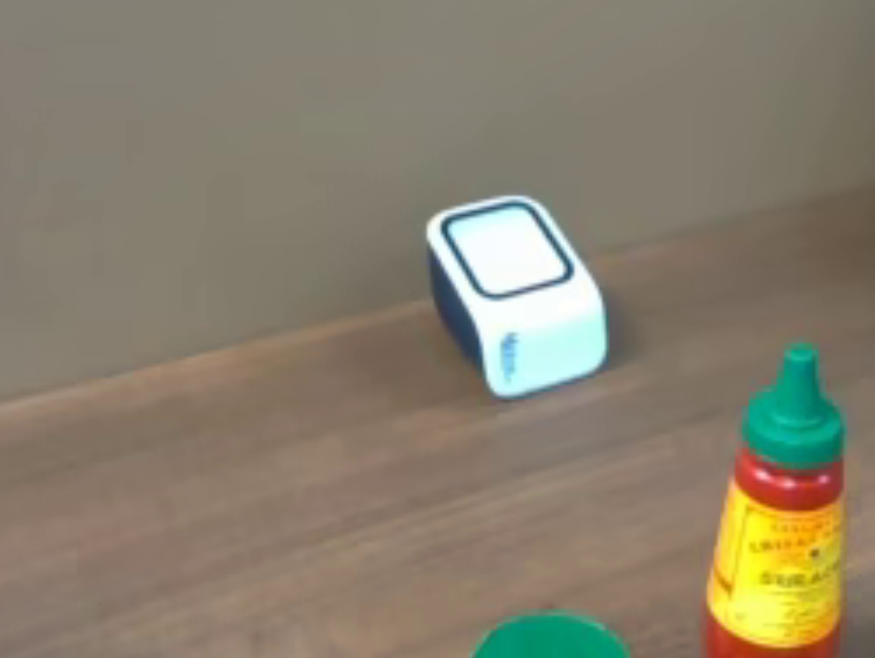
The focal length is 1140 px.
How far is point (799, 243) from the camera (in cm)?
90.6
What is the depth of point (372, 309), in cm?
84.0
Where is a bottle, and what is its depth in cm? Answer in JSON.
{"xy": [778, 558], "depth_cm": 47.1}
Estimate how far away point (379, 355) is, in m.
0.787
